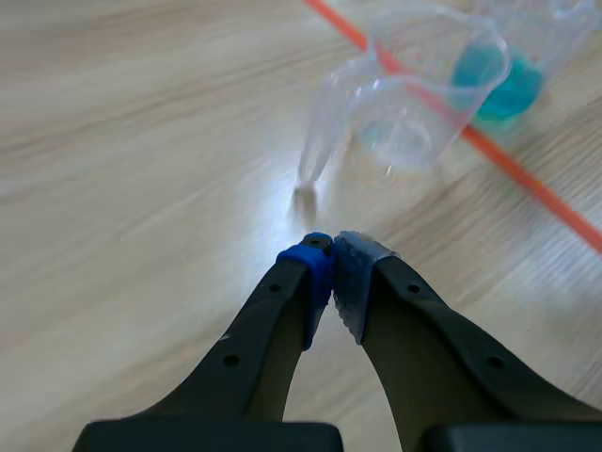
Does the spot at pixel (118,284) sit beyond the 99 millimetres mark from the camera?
yes
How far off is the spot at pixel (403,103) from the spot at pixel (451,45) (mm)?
247 millimetres
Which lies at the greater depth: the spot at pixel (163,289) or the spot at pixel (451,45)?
the spot at pixel (451,45)
